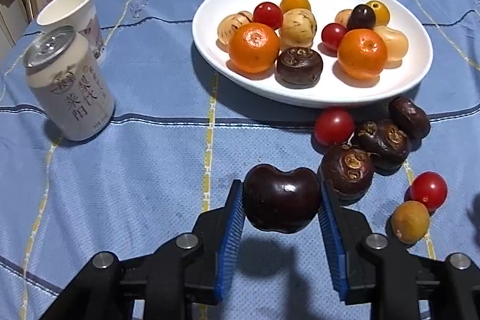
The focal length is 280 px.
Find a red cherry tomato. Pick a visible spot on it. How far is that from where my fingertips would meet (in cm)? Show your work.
Where the fingertips would meet: pixel (279, 193), depth: about 13.1 cm
Red cherry tomato: pixel (334, 124), depth: about 20.4 cm
Forward = object depth - fingertip depth = 20.4 - 13.1 = 7.3 cm
Right of the fingertips: about 4.0 cm
Down from the fingertips: about -3.1 cm
Distance = sqrt(forward^2 + right^2 + down^2) = sqrt(7.3^2 + 4.0^2 + (-3.1)^2) = 8.9 cm
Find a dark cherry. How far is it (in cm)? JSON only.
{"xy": [280, 201], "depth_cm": 10.5}
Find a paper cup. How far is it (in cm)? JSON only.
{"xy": [82, 4], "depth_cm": 21.2}
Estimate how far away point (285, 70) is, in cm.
23.8
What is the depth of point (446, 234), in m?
0.173
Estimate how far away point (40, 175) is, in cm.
18.2
